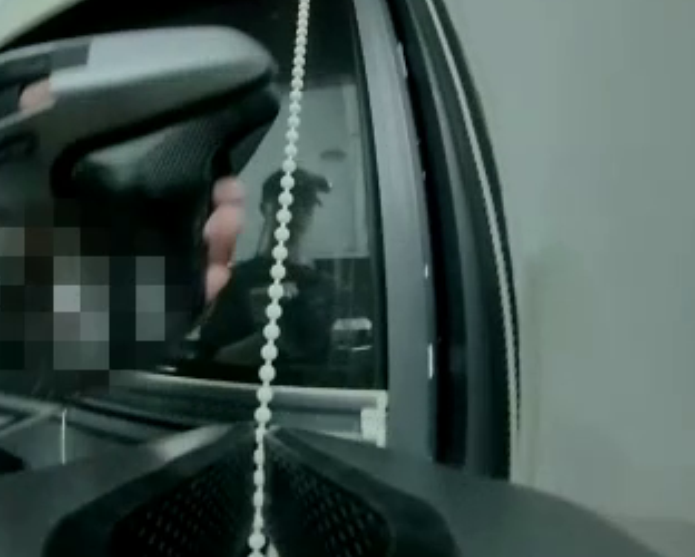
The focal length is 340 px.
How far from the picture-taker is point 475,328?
8.63 inches

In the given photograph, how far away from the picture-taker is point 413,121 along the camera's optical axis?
29.1 cm

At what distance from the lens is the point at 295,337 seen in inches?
11.22

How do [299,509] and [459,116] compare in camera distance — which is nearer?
[299,509]

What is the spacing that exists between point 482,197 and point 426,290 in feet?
0.259

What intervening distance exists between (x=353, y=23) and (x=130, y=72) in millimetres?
336

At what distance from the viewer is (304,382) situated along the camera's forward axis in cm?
27.7

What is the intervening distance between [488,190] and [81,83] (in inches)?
9.49

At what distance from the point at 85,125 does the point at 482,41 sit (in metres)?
0.283

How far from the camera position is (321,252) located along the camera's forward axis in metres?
0.294

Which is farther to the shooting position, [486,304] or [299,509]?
[486,304]

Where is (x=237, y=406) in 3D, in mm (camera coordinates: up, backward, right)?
(-111, -267, -89)

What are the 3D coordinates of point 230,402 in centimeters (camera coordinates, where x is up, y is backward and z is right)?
(-10.8, -26.8, -9.6)

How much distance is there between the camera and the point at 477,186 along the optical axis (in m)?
0.234

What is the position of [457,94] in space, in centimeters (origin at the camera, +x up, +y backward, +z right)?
(14.1, -24.8, 9.3)

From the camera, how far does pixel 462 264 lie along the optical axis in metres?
0.227

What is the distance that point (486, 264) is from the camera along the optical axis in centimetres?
22.5

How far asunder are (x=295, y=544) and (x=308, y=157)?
0.295 meters

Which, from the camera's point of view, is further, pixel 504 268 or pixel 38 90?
pixel 504 268

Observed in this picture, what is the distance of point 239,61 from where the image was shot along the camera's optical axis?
0.309ft

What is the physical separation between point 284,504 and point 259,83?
0.138m
